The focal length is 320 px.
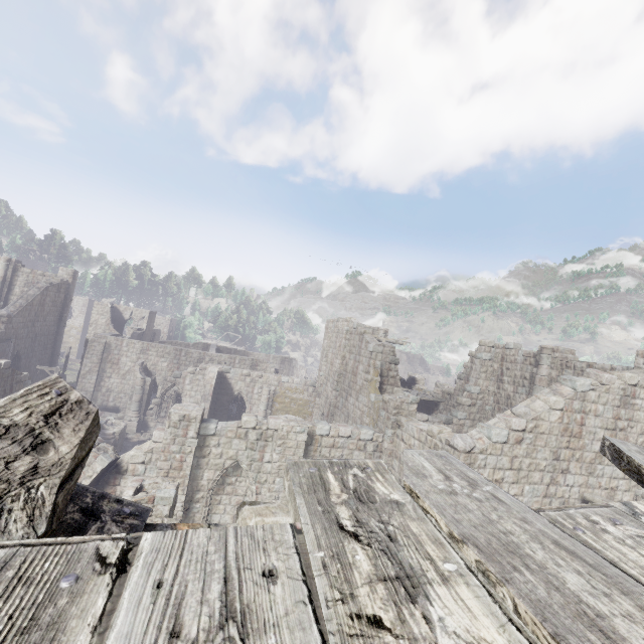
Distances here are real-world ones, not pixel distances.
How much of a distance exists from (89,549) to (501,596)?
1387mm

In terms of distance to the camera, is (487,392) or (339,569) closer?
(339,569)

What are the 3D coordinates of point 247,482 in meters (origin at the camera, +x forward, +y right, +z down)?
(14.54, -3.38, 7.25)

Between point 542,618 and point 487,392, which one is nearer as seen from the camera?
point 542,618

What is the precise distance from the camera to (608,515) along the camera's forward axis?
1.67 meters

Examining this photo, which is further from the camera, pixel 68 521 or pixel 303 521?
pixel 68 521

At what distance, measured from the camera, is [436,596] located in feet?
3.38

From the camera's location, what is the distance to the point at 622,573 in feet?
3.95

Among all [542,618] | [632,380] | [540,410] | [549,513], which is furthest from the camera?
[632,380]

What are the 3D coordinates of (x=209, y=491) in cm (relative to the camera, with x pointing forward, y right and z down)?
(1391, -485, 733)

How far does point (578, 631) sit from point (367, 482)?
0.87 m

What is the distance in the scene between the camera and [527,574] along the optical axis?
114 cm

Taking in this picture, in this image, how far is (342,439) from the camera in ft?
50.4

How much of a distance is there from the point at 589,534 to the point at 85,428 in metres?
2.41

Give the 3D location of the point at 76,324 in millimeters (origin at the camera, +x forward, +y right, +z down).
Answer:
(56625, -43088, 442)

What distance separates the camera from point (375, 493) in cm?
155

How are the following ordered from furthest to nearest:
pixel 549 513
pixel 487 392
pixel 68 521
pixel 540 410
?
pixel 487 392 → pixel 540 410 → pixel 549 513 → pixel 68 521

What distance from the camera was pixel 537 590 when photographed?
107 cm

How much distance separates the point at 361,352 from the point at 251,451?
1021 cm

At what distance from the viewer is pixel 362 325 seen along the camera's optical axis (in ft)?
78.2

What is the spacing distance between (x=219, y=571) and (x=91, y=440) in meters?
0.99

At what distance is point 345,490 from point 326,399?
26683 millimetres

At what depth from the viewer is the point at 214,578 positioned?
102 cm
